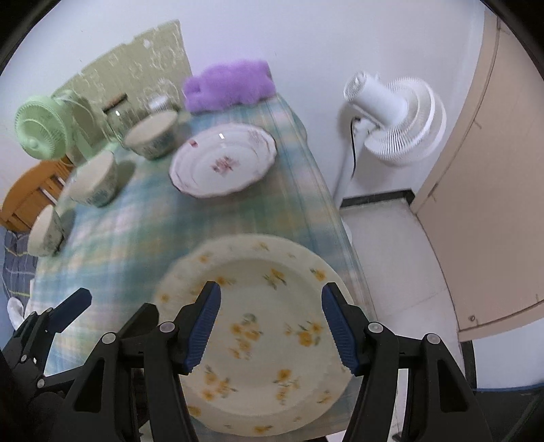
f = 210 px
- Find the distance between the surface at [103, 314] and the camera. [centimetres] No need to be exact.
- 22 cm or so.
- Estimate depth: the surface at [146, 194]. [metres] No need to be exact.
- The depth is 0.33 m.
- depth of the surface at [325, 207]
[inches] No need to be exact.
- The depth is 11 in.
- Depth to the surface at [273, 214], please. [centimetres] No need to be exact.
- The camera is 28 cm from the surface at [273, 214].
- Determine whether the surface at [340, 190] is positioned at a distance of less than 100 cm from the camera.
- yes
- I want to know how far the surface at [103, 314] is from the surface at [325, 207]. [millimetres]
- approx 366 mm
